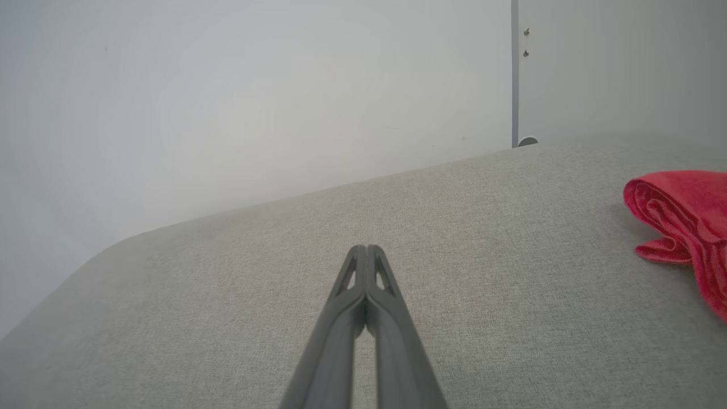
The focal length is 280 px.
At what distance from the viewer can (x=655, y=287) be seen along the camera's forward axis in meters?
0.183

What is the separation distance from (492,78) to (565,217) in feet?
1.313

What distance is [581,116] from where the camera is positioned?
0.581m

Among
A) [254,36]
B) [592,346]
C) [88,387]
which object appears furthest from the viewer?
[254,36]

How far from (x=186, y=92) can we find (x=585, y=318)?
71.2 cm

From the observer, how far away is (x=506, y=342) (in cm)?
18.8

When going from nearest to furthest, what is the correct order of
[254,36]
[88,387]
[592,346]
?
[592,346] < [88,387] < [254,36]

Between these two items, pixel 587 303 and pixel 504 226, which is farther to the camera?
pixel 504 226

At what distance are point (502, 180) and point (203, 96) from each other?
0.587 m

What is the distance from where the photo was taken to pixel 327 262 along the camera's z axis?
0.991 ft

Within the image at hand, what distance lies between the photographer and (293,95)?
574 millimetres

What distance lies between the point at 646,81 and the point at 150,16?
973 millimetres

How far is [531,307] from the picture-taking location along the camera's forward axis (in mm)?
201

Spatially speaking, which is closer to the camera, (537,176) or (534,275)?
(534,275)

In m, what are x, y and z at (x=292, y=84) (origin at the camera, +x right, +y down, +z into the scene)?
(-0.141, -0.248, 0.563)

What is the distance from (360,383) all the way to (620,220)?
26.3cm

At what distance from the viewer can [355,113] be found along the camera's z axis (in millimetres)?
596

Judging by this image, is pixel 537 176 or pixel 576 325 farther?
pixel 537 176

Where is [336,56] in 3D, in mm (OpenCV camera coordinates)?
(-49, -291, 538)

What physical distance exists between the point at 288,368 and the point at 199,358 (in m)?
0.096

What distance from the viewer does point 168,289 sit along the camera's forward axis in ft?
1.149

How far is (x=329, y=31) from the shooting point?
51.4cm

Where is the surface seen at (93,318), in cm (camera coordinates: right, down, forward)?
(-35.6, 14.9, 35.4)
